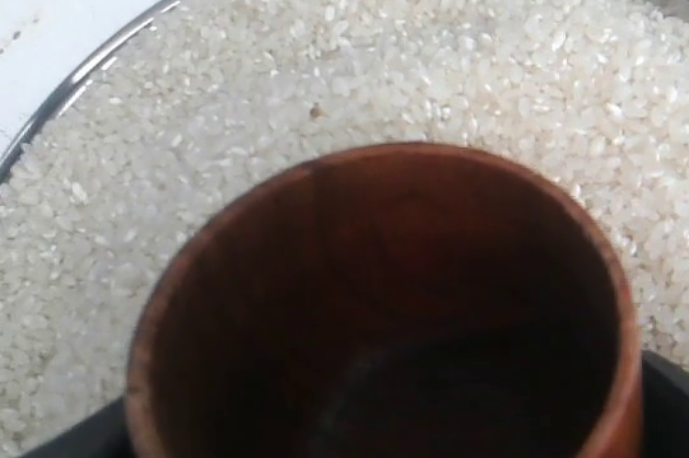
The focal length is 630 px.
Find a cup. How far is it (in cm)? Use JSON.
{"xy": [383, 396], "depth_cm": 12.7}
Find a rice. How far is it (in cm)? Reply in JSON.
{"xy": [573, 80], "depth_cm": 14.9}
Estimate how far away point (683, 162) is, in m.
0.14
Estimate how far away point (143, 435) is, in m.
0.08
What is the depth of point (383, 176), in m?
0.10
